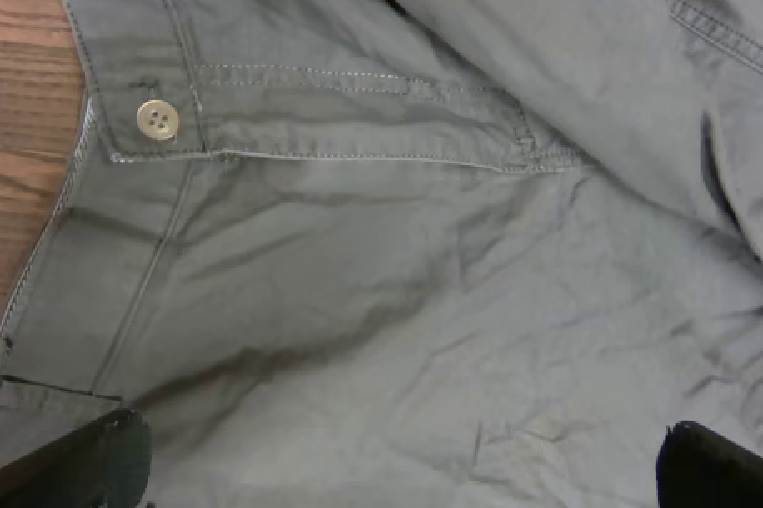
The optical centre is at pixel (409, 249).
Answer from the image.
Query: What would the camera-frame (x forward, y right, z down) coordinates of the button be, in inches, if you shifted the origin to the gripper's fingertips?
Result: (5.0, -4.0, -3.5)
